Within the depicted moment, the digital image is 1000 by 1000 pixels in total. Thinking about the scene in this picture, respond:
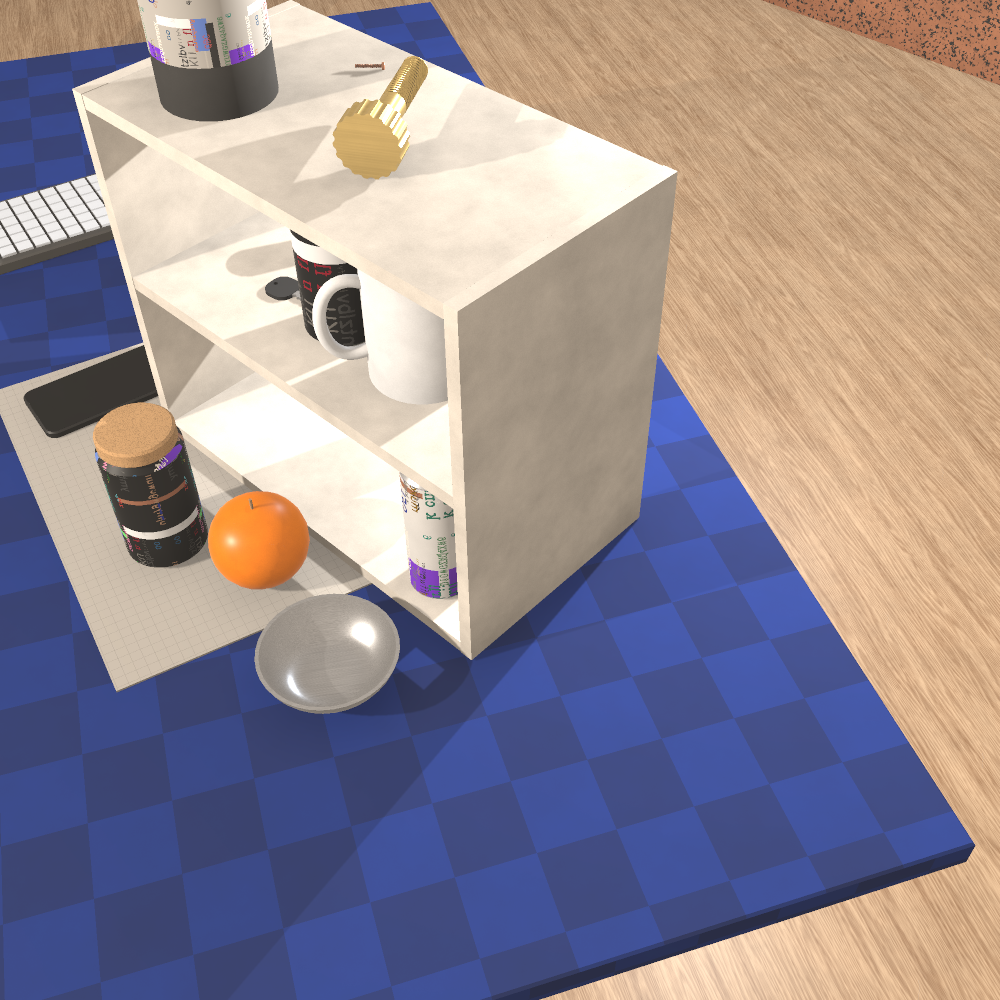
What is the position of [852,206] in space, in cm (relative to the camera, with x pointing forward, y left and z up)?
(263.3, -78.0, 64.9)

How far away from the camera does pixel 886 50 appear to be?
3.157 meters

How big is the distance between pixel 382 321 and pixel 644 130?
86.91 inches

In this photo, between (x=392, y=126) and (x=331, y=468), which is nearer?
(x=392, y=126)

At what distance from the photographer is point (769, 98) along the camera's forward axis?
297.9cm

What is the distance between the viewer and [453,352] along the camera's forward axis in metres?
0.726

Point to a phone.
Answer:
[92, 393]

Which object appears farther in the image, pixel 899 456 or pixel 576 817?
pixel 899 456

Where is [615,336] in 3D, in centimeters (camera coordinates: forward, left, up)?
(85.8, -8.3, 11.8)

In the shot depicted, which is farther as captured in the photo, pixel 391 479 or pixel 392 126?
pixel 391 479

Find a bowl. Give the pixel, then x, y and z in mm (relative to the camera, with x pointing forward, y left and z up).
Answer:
(327, 653), at (949, 138, -122)

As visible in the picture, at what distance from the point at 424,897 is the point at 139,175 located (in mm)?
605

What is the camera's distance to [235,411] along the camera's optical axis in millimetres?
1137

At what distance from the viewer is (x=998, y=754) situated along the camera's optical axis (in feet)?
5.445

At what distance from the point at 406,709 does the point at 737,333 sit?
158.0cm

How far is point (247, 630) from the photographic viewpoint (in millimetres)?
969

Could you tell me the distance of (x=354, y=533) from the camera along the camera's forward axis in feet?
3.366

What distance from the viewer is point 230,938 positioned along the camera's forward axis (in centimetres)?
79.1

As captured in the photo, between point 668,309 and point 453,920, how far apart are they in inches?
68.91
